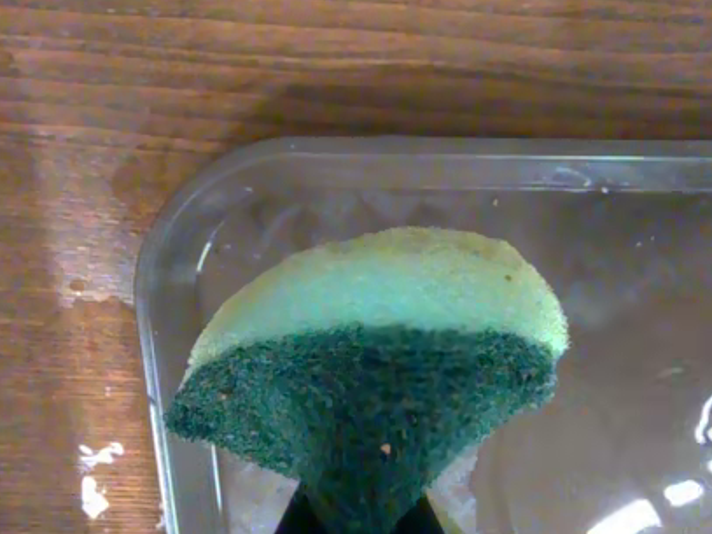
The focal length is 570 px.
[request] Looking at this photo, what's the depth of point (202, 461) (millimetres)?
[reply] That's 193 mm.
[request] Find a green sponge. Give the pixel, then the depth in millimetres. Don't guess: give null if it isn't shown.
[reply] (373, 352), 70 mm
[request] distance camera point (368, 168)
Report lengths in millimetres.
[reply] Around 156 mm.
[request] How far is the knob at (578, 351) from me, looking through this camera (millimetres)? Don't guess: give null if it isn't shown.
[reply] null
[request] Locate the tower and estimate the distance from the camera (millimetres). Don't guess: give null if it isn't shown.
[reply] null
